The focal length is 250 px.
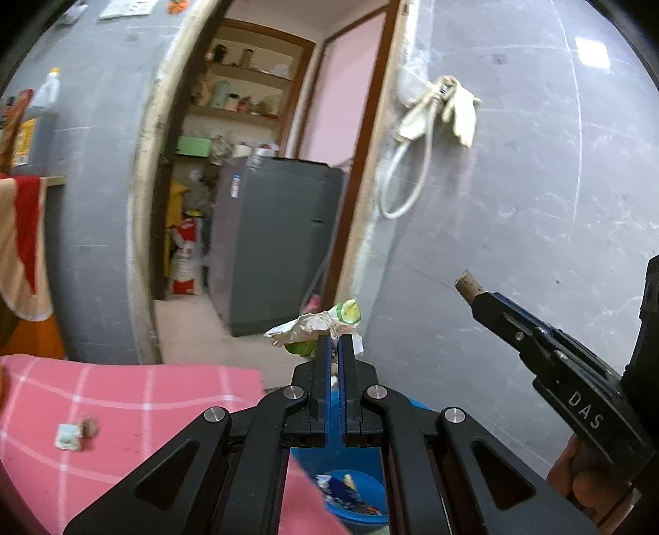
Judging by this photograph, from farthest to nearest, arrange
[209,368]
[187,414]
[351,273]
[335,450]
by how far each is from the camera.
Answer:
[351,273]
[335,450]
[209,368]
[187,414]

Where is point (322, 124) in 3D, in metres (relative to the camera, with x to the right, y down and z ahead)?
(-0.052, -0.933, 1.339)

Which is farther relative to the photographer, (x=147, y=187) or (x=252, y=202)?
(x=252, y=202)

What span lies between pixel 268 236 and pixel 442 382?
33.35 inches

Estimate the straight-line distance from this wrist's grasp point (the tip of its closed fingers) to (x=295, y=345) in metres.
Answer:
0.020

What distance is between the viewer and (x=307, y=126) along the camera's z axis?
149.5cm

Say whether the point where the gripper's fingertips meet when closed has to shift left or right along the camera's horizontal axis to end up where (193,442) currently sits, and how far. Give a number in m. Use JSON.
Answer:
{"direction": "left", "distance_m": 0.035}

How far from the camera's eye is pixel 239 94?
4.512 feet

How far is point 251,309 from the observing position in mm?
1093

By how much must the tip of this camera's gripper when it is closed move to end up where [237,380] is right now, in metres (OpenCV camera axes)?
(-0.116, 0.092, 0.148)

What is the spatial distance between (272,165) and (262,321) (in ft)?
2.302

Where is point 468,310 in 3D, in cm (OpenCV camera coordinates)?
(38.1, 9.2, 62.5)

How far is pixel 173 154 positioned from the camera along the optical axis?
99.9 centimetres

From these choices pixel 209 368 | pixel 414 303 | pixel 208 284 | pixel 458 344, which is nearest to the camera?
pixel 209 368

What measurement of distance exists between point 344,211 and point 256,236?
1.215 feet

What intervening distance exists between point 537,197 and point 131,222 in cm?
97.3

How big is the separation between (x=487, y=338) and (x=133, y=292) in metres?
0.930

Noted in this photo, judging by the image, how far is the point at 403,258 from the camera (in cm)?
82.7

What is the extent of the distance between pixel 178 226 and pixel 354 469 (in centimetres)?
140.8

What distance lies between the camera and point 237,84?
1338mm

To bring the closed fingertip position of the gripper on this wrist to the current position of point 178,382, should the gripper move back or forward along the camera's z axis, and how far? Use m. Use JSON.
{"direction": "forward", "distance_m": 0.114}

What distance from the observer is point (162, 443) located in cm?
16.3

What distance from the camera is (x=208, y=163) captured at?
4.378 feet

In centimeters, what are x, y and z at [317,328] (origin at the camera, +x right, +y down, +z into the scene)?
(-0.7, 2.6, 12.5)

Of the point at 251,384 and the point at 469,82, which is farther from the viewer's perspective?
the point at 469,82

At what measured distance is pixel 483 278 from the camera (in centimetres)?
58.7

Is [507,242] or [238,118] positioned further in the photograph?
[238,118]
